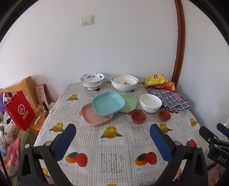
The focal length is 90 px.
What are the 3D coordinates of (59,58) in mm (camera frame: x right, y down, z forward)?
(-450, -349, 580)

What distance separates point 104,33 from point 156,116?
0.652 metres

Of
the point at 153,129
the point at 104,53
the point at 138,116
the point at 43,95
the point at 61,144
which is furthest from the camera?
the point at 43,95

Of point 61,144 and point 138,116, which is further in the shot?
point 138,116

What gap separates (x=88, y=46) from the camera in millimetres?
564

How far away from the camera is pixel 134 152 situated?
26.9 centimetres

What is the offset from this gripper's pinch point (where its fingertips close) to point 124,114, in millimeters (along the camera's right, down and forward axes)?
(57, 40, 292)

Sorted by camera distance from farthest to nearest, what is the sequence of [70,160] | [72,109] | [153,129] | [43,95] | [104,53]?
[43,95]
[104,53]
[72,109]
[70,160]
[153,129]

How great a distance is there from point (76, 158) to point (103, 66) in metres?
0.633

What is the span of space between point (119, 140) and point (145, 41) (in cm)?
70.1

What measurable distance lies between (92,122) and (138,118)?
0.215 metres

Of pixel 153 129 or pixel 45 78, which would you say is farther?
pixel 45 78

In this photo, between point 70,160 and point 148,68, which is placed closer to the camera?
point 70,160

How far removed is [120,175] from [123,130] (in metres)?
0.187

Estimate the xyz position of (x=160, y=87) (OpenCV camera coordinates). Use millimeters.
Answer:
(365, -92, 608)

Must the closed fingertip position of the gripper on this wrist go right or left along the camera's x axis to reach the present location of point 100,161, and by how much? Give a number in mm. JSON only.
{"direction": "left", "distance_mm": 43}

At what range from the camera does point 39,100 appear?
69.3cm

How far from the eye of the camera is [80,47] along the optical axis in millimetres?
560

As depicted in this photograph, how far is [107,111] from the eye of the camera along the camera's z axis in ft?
1.303

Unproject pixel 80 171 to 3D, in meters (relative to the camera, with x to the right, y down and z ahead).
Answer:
(-0.107, 0.234, 0.199)

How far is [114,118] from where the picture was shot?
15.91 inches

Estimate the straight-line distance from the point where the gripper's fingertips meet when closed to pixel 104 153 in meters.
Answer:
0.207

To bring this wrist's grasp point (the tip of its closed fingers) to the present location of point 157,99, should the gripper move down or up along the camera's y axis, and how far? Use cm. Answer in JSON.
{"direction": "up", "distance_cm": 3.6}

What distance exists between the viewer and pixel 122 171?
21.3cm

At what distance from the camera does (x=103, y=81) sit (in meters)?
0.726

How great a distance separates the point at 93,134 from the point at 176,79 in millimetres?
855

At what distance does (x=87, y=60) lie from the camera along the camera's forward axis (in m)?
0.625
